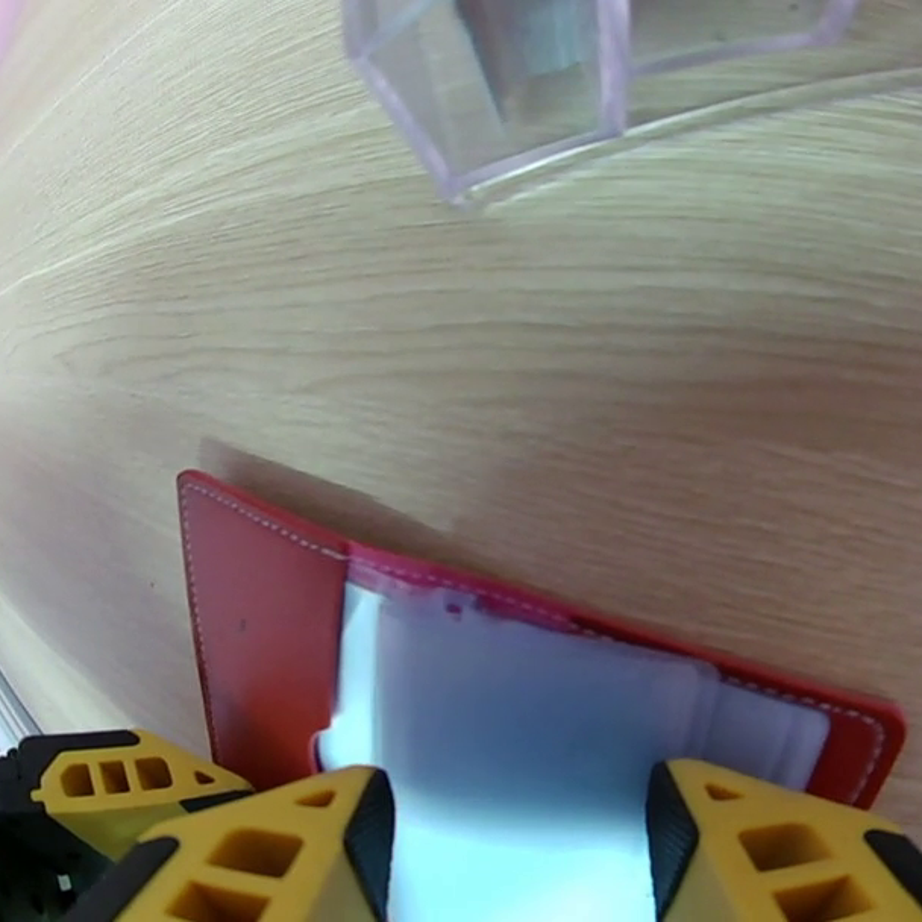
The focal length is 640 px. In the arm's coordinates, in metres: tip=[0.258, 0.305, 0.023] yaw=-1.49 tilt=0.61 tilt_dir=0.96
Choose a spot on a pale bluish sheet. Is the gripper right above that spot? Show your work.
Pale bluish sheet: pixel (552, 715)
Going straight down, the gripper lands at: (559, 760)
Error right in the image: about -0.001 m
Error up in the image: about 0.009 m
Image right, in the arm's axes = (cos(yaw), sin(yaw)) = (cos(-1.49), sin(-1.49)) = (0.081, -0.997)
Image up, in the arm's axes = (-sin(yaw), cos(yaw)) = (0.997, 0.081)
Move = error right * image right + error up * image up = -0.001 * (0.081, -0.997) + 0.009 * (0.997, 0.081) = (0.009, 0.002) m
Goal = tip + move = (0.258, 0.305) + (0.009, 0.002) = (0.267, 0.307) m
Length of the move = sqrt(0.009^2 + 0.002^2) = 0.009 m
Lined up (within 0.02 m)? 0.009 < 0.02, so yes
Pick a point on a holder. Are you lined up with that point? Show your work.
Holder: pixel (257, 608)
Going straight down, the gripper lands at: (559, 760)
Error right in the image: about -0.074 m
Error up in the image: about 0.015 m
Image right, in the arm's axes = (cos(yaw), sin(yaw)) = (cos(-1.49), sin(-1.49)) = (0.081, -0.997)
Image up, in the arm's axes = (-sin(yaw), cos(yaw)) = (0.997, 0.081)
Move = error right * image right + error up * image up = -0.074 * (0.081, -0.997) + 0.015 * (0.997, 0.081) = (0.009, 0.075) m
Goal = tip + move = (0.258, 0.305) + (0.009, 0.075) = (0.267, 0.380) m
Length of the move = sqrt(0.009^2 + 0.075^2) = 0.076 m
Lined up (within 0.02 m)? 0.076 >= 0.02, so no
